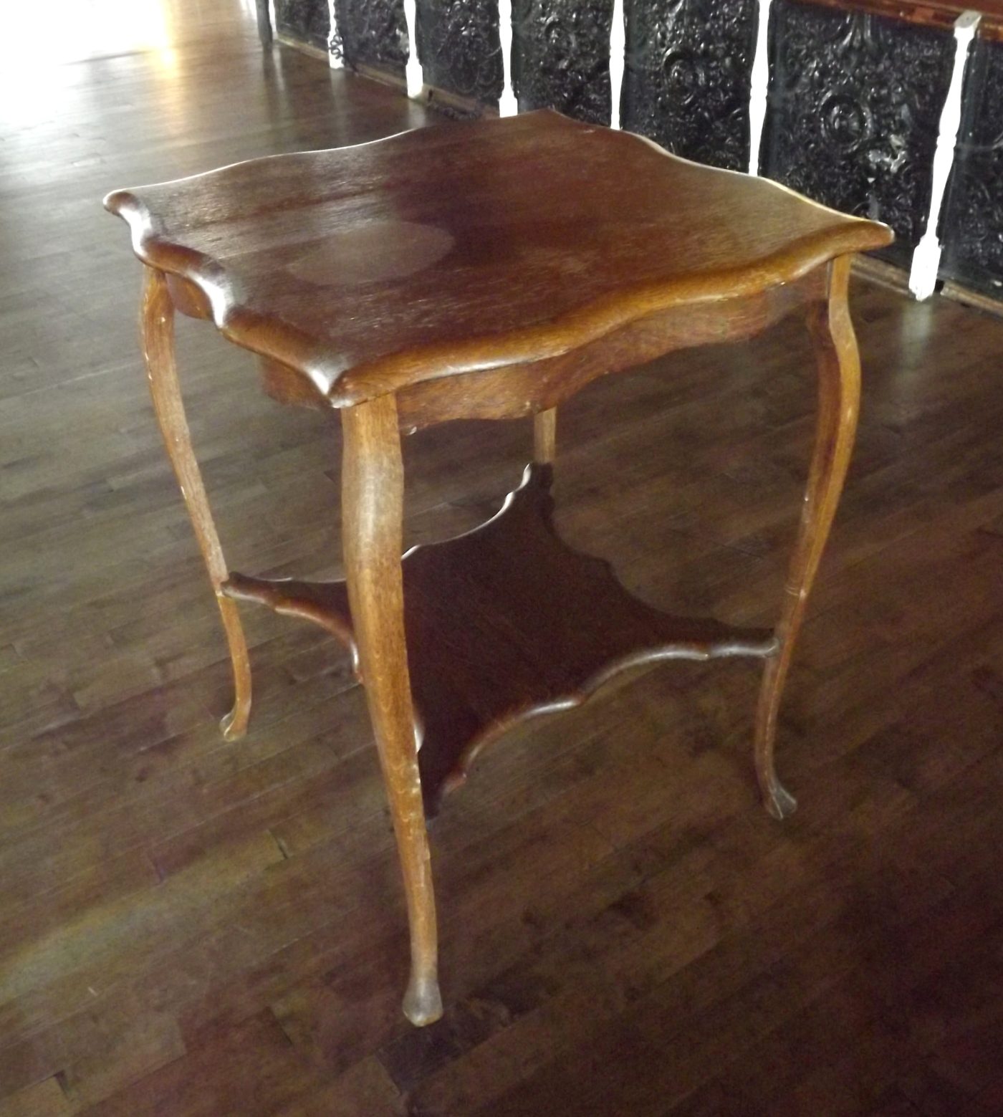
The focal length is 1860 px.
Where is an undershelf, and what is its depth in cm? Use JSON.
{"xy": [509, 629], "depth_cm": 226.5}
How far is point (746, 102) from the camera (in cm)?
421.6
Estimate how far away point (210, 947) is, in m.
2.218
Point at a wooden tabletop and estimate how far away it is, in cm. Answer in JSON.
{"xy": [468, 245], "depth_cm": 193.7}
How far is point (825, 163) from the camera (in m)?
4.043
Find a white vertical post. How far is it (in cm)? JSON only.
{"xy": [943, 161], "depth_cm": 370.6}
